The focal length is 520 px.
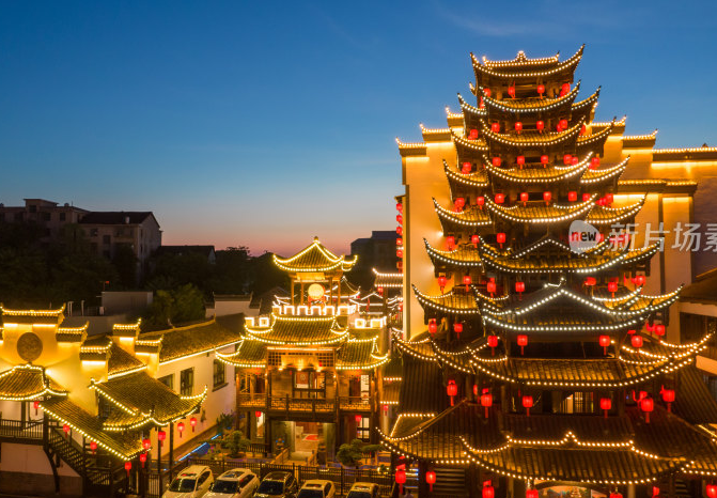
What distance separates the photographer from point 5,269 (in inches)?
2382

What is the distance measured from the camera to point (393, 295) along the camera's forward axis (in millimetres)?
55191

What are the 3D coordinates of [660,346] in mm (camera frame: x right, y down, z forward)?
(10984, 3544, 18445)

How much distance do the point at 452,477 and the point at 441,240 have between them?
519 inches

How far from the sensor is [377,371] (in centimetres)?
3098

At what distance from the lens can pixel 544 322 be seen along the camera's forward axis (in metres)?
17.0

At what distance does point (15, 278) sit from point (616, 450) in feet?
209

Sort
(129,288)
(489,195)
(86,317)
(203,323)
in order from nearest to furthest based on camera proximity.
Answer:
(489,195) → (203,323) → (86,317) → (129,288)

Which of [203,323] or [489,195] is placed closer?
[489,195]

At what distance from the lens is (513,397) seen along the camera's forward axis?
17611 mm

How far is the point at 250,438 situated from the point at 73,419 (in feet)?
35.3

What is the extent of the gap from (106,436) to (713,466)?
23.2 meters

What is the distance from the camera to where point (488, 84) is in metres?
24.2

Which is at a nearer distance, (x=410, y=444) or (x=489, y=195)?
(x=410, y=444)

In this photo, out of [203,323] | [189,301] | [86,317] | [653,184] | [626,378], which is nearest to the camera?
[626,378]

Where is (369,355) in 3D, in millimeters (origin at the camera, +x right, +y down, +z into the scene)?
(663, 6282, 30791)

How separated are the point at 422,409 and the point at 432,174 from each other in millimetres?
13963

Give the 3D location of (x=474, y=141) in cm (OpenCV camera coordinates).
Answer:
(549, -505, 2398)

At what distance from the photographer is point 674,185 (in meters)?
28.4

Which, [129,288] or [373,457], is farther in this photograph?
[129,288]

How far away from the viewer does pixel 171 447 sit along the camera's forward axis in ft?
83.7

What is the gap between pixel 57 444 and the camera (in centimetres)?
2402

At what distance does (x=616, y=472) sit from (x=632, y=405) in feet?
10.7
